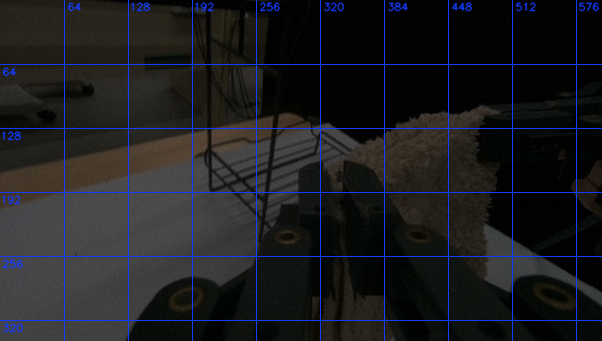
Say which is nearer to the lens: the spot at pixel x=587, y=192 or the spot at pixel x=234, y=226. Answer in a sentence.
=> The spot at pixel x=587, y=192 is closer to the camera.
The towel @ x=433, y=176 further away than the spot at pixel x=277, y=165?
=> no
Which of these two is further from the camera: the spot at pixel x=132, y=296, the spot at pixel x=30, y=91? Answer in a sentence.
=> The spot at pixel x=30, y=91, it's more distant.
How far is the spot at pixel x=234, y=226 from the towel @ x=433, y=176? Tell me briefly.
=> About 253 mm, straight-line.
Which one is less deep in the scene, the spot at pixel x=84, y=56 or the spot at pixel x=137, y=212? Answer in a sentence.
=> The spot at pixel x=137, y=212 is nearer the lens.
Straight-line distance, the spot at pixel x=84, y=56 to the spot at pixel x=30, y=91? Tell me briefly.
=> About 799 mm.
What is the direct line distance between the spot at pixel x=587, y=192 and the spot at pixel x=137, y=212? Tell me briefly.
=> Around 394 mm.
